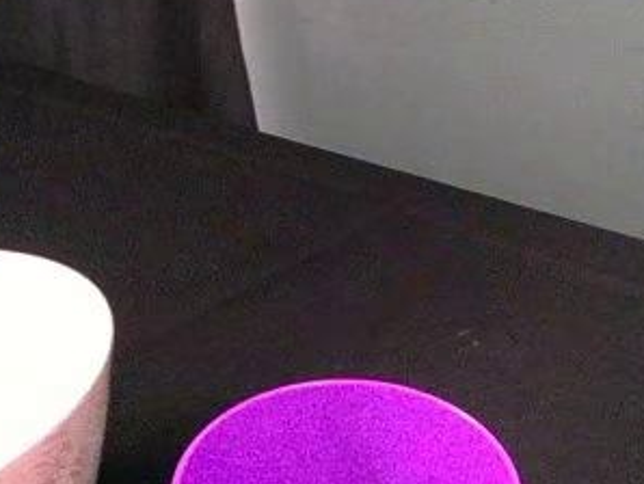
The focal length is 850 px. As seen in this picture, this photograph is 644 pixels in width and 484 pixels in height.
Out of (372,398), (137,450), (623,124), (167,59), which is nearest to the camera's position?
(372,398)

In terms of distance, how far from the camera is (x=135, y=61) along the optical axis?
927 millimetres

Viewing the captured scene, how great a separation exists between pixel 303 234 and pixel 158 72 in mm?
540

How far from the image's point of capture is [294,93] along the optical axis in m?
0.98

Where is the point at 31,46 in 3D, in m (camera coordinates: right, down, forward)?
(-0.312, -0.210, 0.901)

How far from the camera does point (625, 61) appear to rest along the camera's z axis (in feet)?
2.28

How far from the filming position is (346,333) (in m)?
0.36

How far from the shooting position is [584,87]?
72.6 cm

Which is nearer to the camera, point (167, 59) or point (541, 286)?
point (541, 286)

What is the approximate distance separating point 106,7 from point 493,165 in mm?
448

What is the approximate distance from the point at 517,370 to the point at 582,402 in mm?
28

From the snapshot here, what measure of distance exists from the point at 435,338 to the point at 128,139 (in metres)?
0.32

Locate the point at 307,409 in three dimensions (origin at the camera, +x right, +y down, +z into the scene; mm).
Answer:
(-3, 32, 164)

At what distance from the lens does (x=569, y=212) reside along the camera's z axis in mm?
784

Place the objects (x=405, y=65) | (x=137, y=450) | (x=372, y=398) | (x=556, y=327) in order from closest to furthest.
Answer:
(x=372, y=398), (x=137, y=450), (x=556, y=327), (x=405, y=65)

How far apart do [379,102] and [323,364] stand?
23.09 inches

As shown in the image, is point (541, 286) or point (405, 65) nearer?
point (541, 286)

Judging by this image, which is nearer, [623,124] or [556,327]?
[556,327]

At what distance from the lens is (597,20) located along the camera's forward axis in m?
0.70

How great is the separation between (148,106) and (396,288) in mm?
336

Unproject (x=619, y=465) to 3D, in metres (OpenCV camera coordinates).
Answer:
(0.099, 0.074, 0.286)

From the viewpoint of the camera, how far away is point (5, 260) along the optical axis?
0.27 m

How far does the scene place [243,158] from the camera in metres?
0.54
